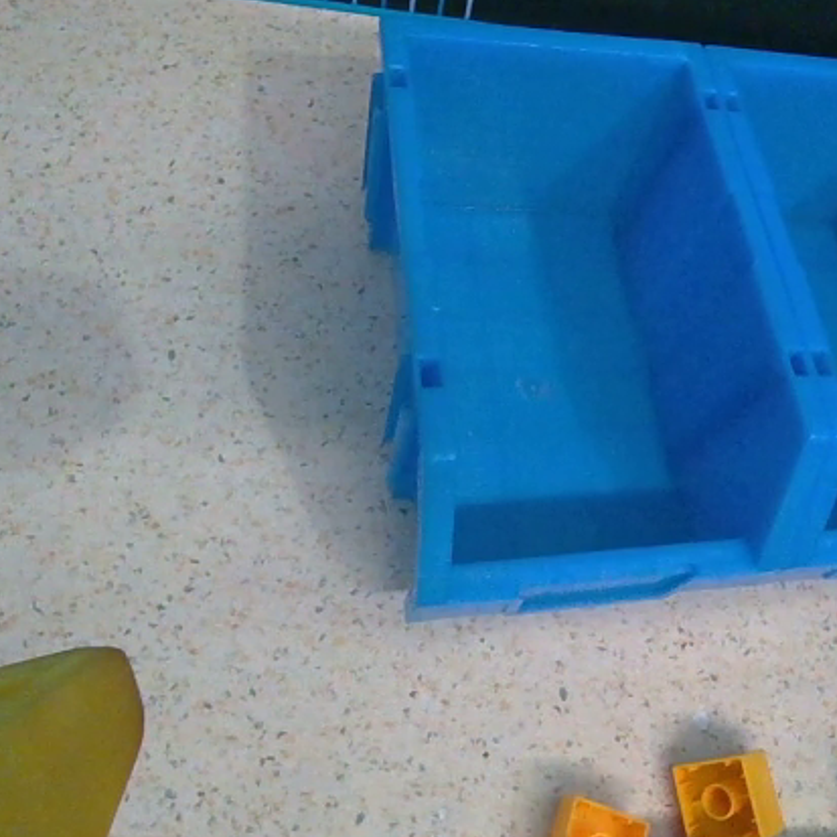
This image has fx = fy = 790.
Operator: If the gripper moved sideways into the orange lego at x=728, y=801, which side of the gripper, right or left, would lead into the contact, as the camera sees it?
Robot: Right.
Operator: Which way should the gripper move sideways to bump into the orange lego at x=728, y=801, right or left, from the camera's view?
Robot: Right.
